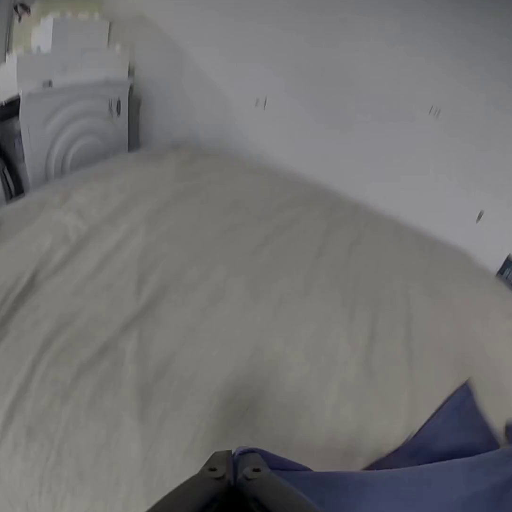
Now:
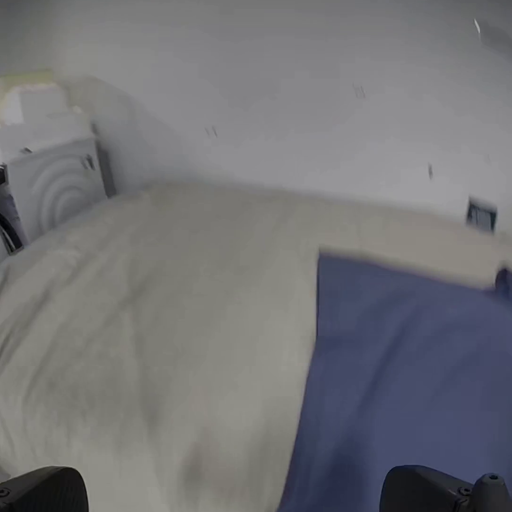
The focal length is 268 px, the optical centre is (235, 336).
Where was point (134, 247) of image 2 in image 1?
[150, 231]
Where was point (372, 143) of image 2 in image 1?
[431, 167]
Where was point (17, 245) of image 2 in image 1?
[18, 191]
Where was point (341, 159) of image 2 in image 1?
[394, 173]
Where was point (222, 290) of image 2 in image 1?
[253, 331]
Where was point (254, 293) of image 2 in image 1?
[290, 344]
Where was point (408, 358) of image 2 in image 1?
[432, 461]
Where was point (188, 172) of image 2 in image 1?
[224, 141]
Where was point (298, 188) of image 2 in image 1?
[340, 190]
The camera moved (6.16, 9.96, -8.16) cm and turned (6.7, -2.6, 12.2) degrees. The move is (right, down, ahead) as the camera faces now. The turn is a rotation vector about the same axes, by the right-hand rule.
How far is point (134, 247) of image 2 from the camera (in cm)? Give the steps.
Same point in image 1: (150, 231)
Lens distortion: too large to triangulate
Depth ≈ 56.6 cm
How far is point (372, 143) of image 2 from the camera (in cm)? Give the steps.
Same point in image 1: (431, 167)
Lens distortion: too large to triangulate
Depth ≈ 81.6 cm
